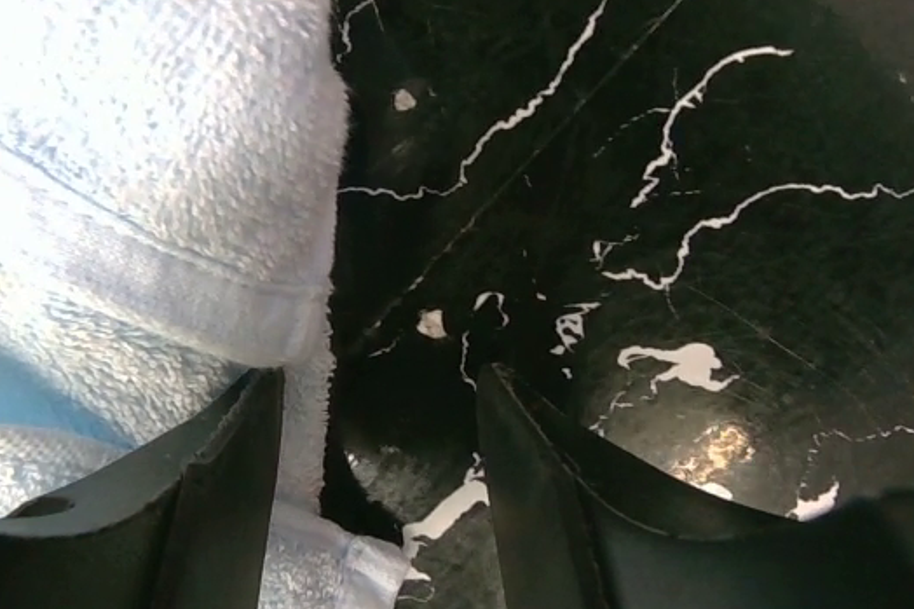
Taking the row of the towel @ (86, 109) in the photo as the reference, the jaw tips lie below it.
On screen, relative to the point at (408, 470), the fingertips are higher.
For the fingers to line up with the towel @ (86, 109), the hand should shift 1.8 inches to the left.
